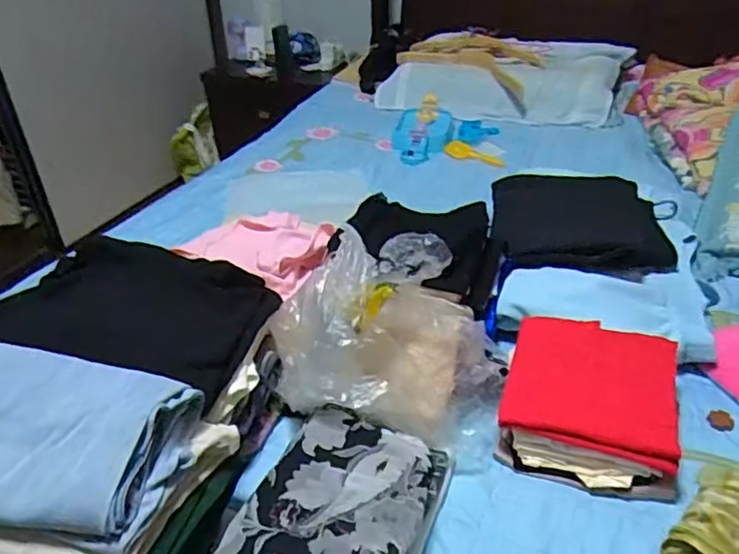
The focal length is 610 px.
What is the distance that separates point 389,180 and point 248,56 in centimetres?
112.5

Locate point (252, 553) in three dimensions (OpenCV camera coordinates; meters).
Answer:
(-0.105, 0.249, 0.552)

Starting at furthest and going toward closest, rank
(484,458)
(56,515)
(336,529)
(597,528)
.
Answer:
(484,458), (597,528), (336,529), (56,515)

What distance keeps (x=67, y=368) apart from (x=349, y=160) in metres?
1.001

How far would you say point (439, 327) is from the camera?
0.738 meters

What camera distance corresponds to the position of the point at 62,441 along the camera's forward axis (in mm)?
528

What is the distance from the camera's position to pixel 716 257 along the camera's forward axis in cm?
104.0

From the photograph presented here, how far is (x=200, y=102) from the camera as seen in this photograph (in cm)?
237.5

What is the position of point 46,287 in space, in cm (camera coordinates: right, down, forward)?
(-36.1, 1.1, 68.6)

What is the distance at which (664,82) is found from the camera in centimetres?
159.9

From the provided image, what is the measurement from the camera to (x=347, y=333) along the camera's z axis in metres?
0.653

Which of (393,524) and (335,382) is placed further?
(335,382)

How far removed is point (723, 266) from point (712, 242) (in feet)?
0.150

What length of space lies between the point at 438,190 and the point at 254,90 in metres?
1.174

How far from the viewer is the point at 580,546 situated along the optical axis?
632mm

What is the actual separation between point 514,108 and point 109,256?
1243 mm

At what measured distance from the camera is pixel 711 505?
25.09 inches

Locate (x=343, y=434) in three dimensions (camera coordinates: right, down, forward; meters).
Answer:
(-0.029, 0.175, 0.682)

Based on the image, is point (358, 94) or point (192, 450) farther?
point (358, 94)

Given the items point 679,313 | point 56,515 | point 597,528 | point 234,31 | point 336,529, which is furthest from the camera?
point 234,31

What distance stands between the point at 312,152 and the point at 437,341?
89.8 cm

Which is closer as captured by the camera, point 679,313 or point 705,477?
point 705,477

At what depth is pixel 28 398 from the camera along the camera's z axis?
0.558 metres
